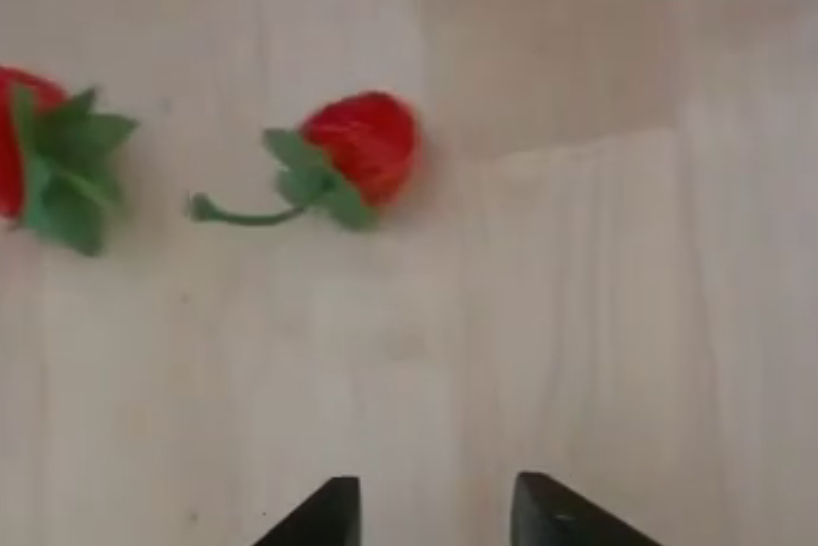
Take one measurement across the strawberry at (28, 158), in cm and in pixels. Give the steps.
True size ≈ 3.0 cm
Edge pixels: (5, 214), (60, 85)
Size in the image = √((60 - 5)² + (214 - 85)²) = 140 px
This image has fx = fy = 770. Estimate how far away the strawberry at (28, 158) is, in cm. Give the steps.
Depth = focal length × true size / size in the image = 770 × 3.0 / 140 = 16.5 cm
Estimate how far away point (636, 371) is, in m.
0.139
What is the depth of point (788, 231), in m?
0.135
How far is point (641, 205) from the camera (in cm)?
14.2
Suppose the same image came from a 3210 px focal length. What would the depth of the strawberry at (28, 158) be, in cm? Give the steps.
Depth = focal length × true size / size in the image = 3210 × 3.0 / 140 = 68.8 cm
